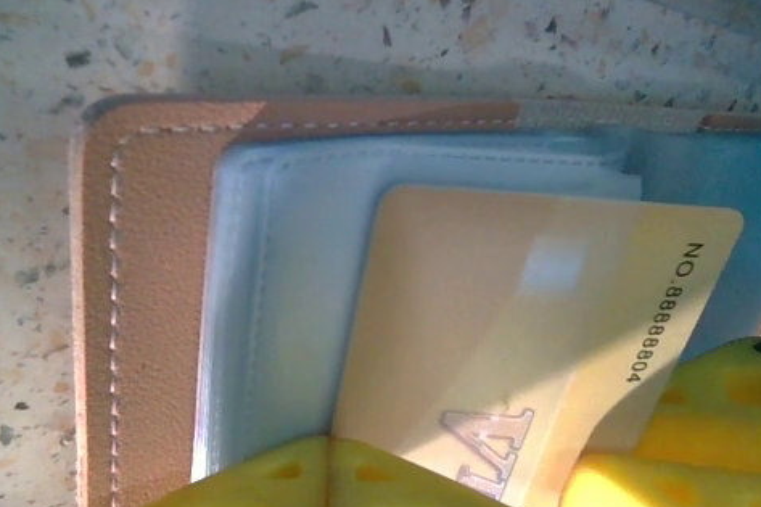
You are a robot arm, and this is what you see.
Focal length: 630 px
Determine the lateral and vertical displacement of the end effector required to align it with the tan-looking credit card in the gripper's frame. Right 28 mm / up 22 mm
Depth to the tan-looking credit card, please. 90 mm
